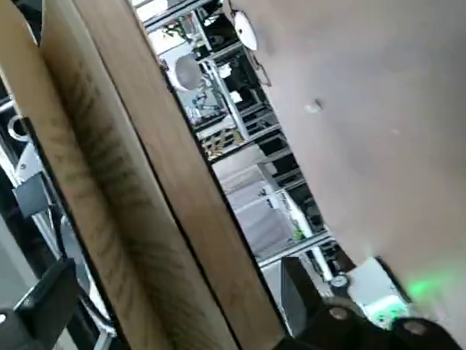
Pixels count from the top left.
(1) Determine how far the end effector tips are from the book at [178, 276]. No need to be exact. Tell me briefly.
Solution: Close to 4 cm.
